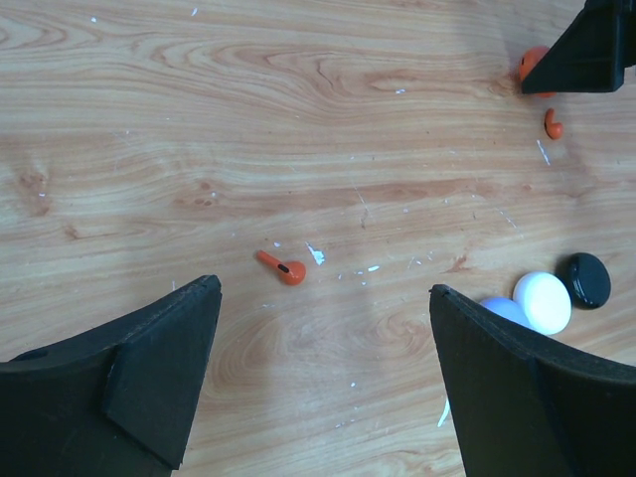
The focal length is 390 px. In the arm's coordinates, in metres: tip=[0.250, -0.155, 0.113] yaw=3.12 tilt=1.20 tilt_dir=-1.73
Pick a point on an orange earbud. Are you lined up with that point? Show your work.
Orange earbud: pixel (292, 272)
Where the gripper would land if lowered straight down: (267, 316)
Offset right in the picture ≈ 0.011 m
Offset up in the picture ≈ 0.026 m
Picture right, in the arm's axes = (cos(yaw), sin(yaw)) = (cos(3.12), sin(3.12)) = (-1.000, 0.022)
Picture up, in the arm's axes = (-sin(yaw), cos(yaw)) = (-0.022, -1.000)
Move = offset right * picture right + offset up * picture up = 0.011 * (-1.000, 0.022) + 0.026 * (-0.022, -1.000) = (-0.012, -0.026) m
New position = tip + move = (0.250, -0.155) + (-0.012, -0.026) = (0.238, -0.181) m
Length of the move = sqrt((-0.012)^2 + (-0.026)^2) = 0.029 m
Lined up (within 0.02 m)? 0.029 >= 0.02, so no
